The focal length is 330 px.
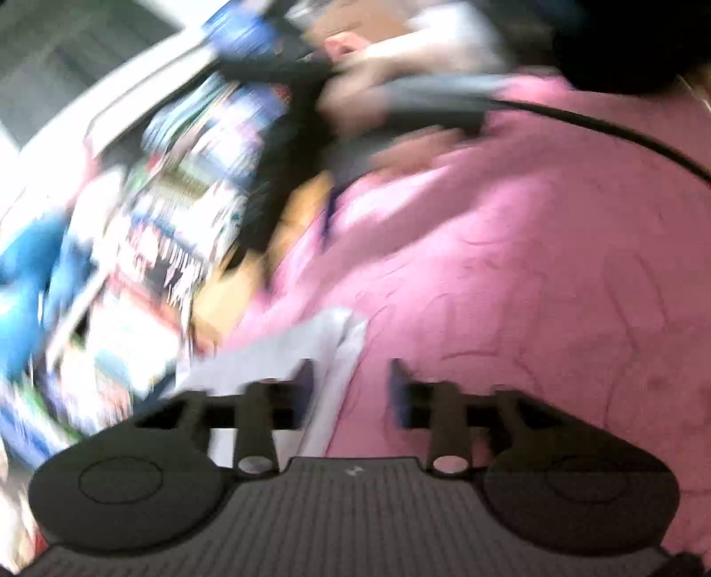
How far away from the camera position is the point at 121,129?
1.863 feet

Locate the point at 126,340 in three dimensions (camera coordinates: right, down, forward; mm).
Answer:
(-368, 86, 440)

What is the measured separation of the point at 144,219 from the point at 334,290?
42.2cm

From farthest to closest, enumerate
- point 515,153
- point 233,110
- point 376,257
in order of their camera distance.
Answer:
point 233,110 → point 376,257 → point 515,153

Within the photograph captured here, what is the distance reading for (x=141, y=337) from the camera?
453mm

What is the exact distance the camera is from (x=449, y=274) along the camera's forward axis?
7.78 inches

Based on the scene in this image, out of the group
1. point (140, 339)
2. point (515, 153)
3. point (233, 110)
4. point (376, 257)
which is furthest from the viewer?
point (233, 110)

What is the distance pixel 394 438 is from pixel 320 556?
110 millimetres

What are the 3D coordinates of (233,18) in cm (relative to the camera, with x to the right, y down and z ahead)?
(-27.8, -61.6, 53.3)

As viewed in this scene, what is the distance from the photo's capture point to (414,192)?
33.7 centimetres

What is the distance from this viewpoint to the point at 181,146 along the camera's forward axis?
53.6cm

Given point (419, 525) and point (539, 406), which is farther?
point (539, 406)

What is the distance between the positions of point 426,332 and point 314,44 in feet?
2.48

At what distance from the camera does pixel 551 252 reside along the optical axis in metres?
0.14

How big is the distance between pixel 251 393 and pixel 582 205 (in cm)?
17.8

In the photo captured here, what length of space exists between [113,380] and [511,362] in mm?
546

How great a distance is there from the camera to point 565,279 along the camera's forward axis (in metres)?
0.13

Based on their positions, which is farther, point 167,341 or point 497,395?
point 167,341

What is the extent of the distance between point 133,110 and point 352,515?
887 millimetres

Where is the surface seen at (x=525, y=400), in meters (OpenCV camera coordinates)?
(0.048, 0.032, 0.081)

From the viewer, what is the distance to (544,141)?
214 mm

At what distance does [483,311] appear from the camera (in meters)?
0.16

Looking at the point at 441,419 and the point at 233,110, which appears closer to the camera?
the point at 441,419
